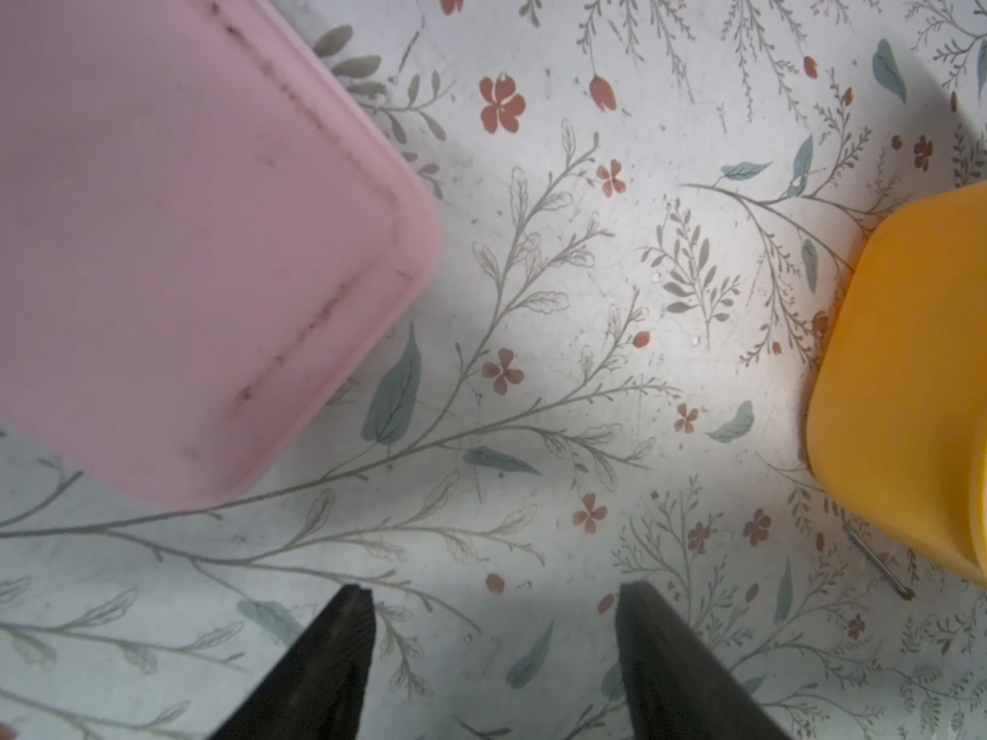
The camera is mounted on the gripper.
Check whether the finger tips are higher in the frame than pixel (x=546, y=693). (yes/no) Yes.
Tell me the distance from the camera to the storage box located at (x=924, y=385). Close to 149 mm.
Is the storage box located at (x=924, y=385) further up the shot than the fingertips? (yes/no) Yes.
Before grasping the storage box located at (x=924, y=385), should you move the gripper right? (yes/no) Yes.
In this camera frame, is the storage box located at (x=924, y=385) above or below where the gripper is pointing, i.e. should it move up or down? It's up.
